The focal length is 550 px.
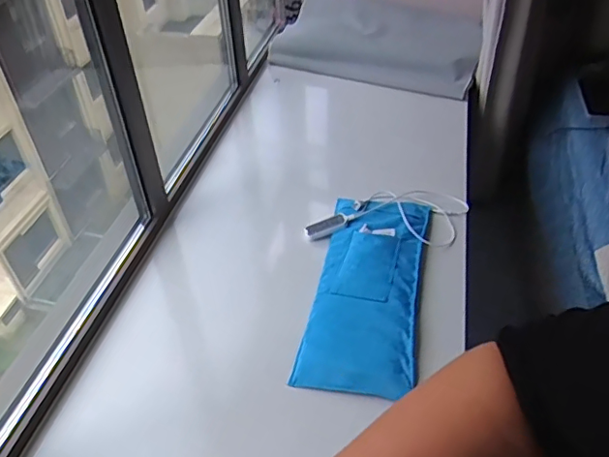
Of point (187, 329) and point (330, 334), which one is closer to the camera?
point (330, 334)

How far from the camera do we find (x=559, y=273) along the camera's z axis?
5.725 ft

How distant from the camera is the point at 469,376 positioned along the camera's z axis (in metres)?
0.38

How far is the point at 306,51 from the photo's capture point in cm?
257.0

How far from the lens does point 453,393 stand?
0.37 metres

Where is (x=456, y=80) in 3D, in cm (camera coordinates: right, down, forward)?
(61.2, -59.5, 220.7)

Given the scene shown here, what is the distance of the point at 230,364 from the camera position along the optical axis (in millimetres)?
2048

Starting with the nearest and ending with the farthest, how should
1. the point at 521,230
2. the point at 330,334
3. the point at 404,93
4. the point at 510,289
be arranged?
the point at 330,334
the point at 510,289
the point at 521,230
the point at 404,93

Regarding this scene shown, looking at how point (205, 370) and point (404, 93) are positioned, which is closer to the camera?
point (205, 370)

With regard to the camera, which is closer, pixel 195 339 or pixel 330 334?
pixel 330 334

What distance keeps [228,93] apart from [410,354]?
1.57 metres

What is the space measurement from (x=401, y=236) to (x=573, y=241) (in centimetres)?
66.8

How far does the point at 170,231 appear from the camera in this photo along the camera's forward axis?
1846mm

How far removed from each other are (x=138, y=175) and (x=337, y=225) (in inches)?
22.28

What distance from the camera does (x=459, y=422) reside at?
0.35 m

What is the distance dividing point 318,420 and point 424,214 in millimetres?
968

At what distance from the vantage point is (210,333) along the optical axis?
199.9 centimetres

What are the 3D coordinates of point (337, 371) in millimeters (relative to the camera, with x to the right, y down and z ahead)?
(69, 300, 1148)

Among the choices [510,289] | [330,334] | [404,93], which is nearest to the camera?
[330,334]

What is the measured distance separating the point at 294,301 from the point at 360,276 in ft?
4.17

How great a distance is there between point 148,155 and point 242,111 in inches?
39.54

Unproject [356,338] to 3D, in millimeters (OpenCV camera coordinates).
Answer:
(116, 245, 1217)

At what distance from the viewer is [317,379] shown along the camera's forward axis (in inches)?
45.38
